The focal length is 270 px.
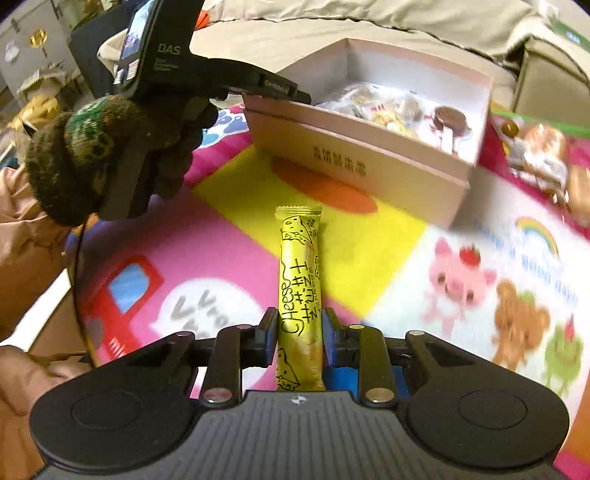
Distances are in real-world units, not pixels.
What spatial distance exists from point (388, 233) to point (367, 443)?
185 mm

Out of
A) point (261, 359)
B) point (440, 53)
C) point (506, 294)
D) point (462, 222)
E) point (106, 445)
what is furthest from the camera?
point (440, 53)

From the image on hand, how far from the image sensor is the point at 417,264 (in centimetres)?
19.4

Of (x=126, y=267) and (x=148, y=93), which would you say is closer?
(x=148, y=93)

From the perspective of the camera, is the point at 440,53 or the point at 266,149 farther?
the point at 440,53

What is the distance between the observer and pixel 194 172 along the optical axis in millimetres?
276

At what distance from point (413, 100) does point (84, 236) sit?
1.441 feet

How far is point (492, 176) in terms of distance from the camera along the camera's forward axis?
0.23 metres

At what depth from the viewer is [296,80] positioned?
0.847 ft

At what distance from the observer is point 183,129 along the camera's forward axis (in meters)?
0.18

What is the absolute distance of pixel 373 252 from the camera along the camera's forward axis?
0.669 ft

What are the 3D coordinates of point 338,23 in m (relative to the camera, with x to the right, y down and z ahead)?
(0.145, -0.848, 0.769)

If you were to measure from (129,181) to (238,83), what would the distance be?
105 mm

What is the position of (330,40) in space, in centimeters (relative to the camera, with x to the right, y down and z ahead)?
(9.2, -63.1, 65.2)

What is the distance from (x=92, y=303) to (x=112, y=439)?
0.781ft

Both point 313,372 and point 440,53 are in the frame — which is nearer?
point 313,372

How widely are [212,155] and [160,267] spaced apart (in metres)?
0.14

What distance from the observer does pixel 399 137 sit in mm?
172

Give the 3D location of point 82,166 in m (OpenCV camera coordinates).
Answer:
(-0.149, -0.057, 0.138)

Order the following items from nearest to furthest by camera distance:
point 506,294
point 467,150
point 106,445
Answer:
point 106,445
point 506,294
point 467,150

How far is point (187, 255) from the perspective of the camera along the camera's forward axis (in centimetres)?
22.1

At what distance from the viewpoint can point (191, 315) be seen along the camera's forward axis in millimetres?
192
